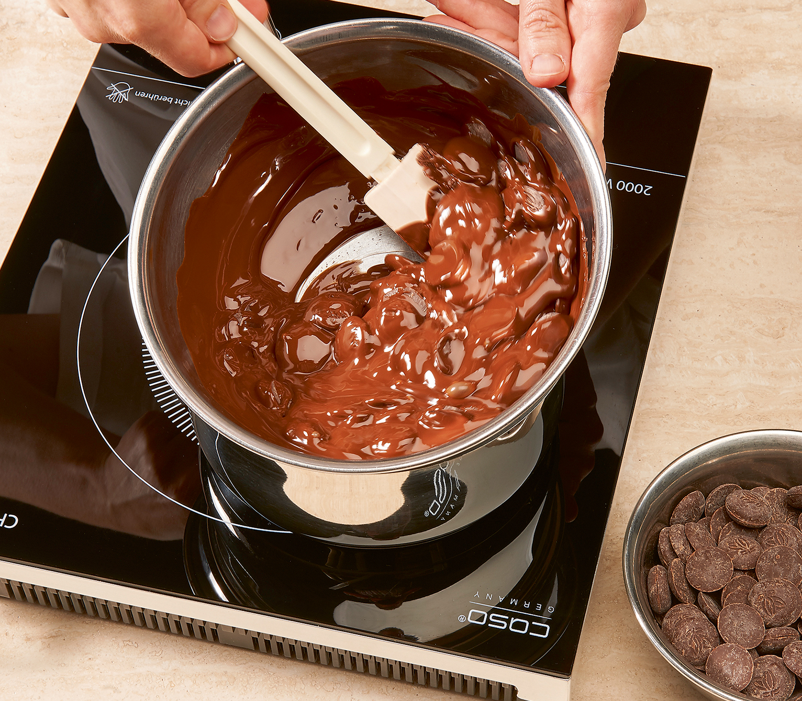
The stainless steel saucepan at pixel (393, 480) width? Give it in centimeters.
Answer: 20.2
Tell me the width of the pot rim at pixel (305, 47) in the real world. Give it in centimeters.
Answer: 20.3
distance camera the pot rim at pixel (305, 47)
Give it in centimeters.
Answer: 54.7
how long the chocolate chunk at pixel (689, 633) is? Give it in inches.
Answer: 1.1
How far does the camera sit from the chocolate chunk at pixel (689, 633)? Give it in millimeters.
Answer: 532
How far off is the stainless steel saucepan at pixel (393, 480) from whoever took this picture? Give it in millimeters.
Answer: 498
